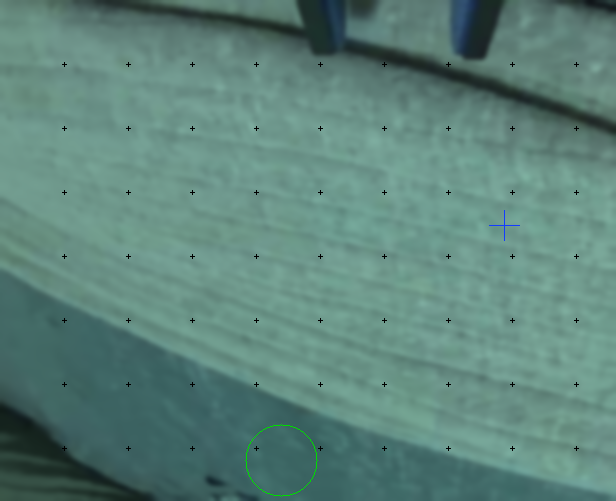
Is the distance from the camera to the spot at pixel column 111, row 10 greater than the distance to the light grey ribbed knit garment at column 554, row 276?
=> yep
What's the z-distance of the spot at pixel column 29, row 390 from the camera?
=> Its depth is about 30.7 inches.
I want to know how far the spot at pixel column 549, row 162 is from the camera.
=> It's 4.8 inches away.
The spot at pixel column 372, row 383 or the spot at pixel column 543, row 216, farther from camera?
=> That would be the spot at pixel column 372, row 383.
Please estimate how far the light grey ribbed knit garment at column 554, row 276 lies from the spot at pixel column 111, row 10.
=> roughly 6.2 inches
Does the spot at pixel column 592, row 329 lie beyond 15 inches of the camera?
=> nope
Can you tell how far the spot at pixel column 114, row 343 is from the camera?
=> It's 17.2 inches away.
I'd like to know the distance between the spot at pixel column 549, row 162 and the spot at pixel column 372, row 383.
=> approx 5.0 inches
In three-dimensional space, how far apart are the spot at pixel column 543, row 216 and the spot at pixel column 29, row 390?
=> roughly 32.6 inches
